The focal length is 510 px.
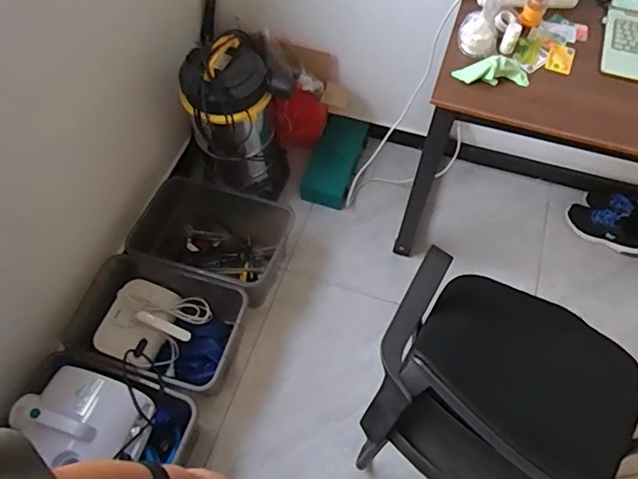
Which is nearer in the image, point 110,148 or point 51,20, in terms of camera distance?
point 51,20

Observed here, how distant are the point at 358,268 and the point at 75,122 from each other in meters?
0.968

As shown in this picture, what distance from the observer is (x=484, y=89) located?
112.0 cm

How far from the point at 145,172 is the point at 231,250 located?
45.2cm

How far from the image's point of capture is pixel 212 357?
4.803 feet

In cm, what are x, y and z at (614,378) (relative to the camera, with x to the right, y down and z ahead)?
(62.4, 29.3, 107.4)

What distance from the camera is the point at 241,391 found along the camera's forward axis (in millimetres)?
1490

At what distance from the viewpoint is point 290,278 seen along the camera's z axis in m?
1.639

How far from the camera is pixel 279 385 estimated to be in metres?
1.479

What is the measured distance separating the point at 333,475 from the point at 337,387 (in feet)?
0.736

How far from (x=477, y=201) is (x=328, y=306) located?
26.25 inches

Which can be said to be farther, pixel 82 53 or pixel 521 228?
pixel 521 228

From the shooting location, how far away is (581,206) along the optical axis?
1742 millimetres

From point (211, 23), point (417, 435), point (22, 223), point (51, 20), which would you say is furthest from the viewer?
point (211, 23)

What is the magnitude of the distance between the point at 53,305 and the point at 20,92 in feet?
2.480

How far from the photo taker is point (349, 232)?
173.4cm

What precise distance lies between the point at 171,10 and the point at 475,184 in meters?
1.140

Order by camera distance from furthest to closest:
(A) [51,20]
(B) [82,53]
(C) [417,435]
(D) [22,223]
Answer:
(D) [22,223]
(B) [82,53]
(A) [51,20]
(C) [417,435]

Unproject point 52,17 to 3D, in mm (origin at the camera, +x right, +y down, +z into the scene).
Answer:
(-608, -507, 1161)

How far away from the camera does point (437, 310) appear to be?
122.3cm

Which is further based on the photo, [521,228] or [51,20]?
[521,228]

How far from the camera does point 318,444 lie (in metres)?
1.380

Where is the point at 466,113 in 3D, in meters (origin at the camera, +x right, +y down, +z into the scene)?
(0.327, -0.279, 1.127)
